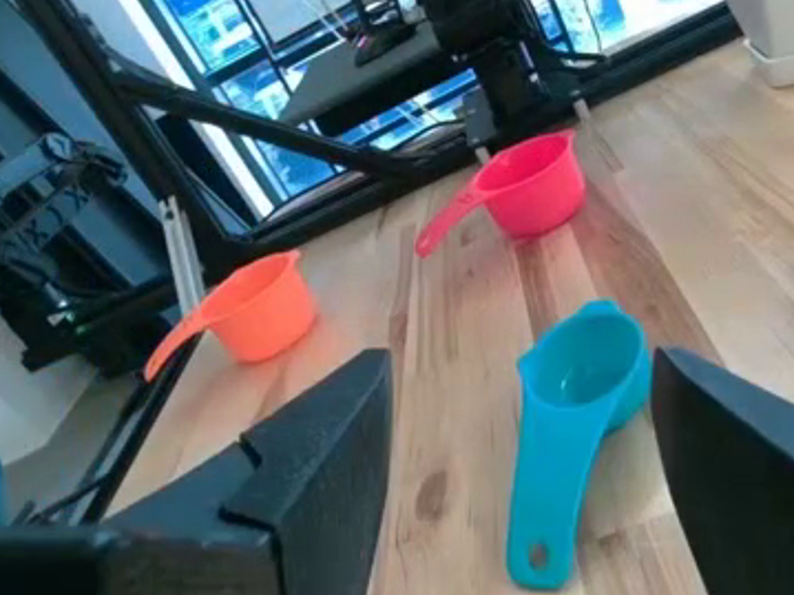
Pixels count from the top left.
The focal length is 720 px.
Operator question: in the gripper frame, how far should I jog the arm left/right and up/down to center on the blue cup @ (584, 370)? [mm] 48mm to the right, 121mm down
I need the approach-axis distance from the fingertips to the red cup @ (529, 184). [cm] 39.0cm
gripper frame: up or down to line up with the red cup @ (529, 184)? down
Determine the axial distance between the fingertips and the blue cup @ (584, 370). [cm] 21.4cm
